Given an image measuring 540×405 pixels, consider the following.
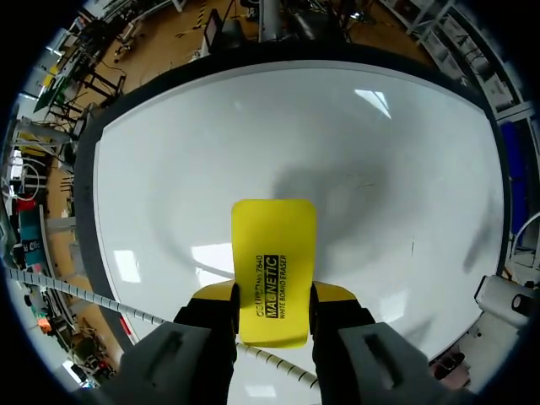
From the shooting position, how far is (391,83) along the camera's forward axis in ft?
0.517

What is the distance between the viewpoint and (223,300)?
7.5 cm

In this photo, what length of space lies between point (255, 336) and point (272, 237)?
0.067 meters

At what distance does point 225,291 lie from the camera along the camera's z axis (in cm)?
8.3

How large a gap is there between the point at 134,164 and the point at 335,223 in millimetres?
251

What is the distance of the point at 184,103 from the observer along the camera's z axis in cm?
17.0

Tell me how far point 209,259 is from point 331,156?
0.532 ft

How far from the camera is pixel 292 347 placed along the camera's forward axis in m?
0.089

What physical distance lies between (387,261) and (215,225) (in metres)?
0.191

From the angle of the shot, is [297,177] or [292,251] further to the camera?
[297,177]

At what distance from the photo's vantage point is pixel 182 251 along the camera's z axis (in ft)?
0.568

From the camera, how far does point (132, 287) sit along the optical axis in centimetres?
17.9

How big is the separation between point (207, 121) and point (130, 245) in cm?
18.9

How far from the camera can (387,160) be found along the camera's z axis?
0.162m

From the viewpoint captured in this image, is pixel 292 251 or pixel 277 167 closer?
pixel 292 251

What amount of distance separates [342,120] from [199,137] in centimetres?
15.4

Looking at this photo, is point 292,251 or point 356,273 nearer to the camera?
point 292,251

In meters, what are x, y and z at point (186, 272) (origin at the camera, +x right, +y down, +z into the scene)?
(-0.100, 0.075, 0.174)

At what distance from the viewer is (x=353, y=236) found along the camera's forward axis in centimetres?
16.5

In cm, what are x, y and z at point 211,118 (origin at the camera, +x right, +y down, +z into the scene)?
(-6.9, -9.6, 16.9)

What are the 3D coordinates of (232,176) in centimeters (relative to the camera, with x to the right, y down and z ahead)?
(-4.1, -2.9, 16.9)
